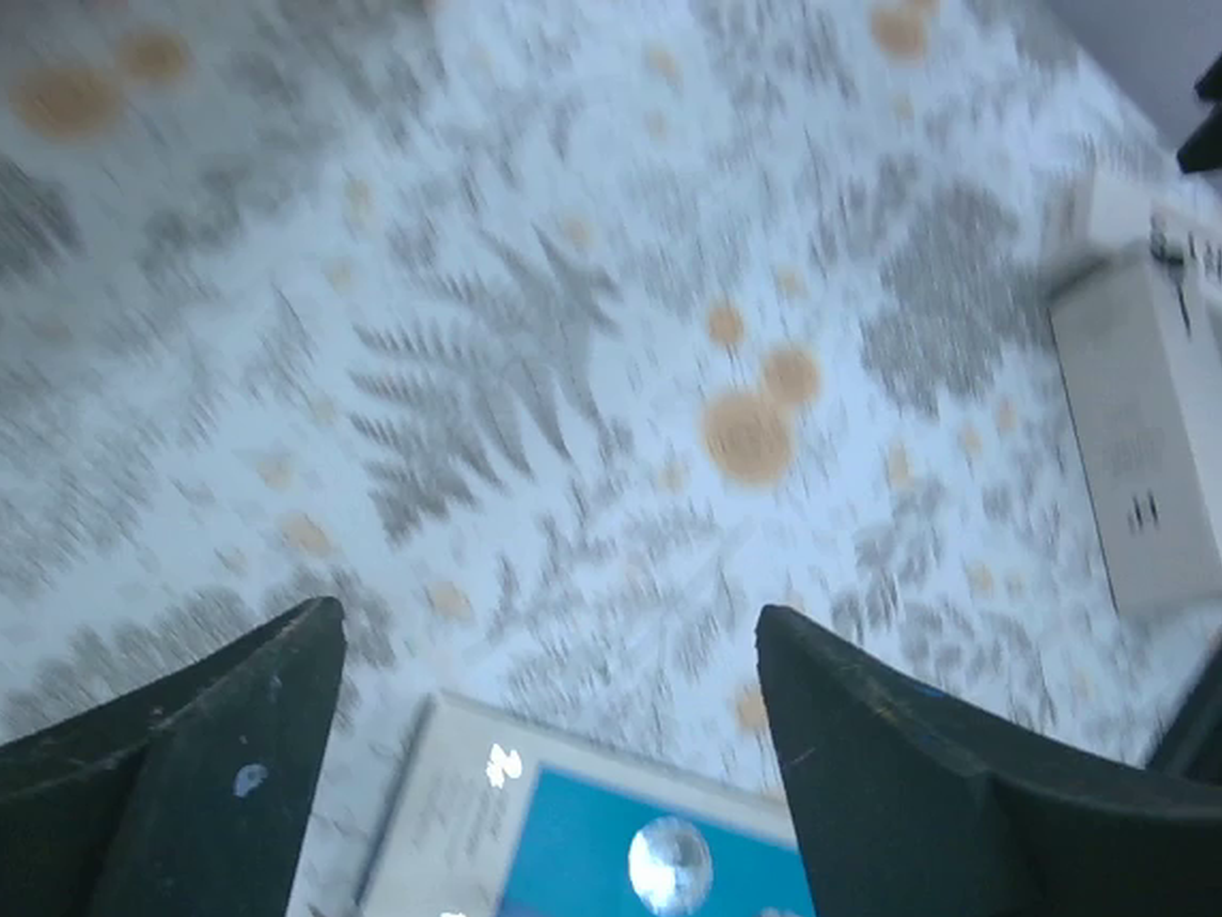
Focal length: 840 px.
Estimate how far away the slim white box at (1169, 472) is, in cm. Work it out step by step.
True span ≈ 16.8 cm
Endpoints: (1120, 254), (1199, 600)
Apparent span = √((1199 − 1120)² + (600 − 254)²) = 355 px
Depth = focal length × true span / apparent span = 840 × 16.8 / 355 = 39.8 cm
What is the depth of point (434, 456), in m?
0.334
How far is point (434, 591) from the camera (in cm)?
32.0
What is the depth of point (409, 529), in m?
0.324
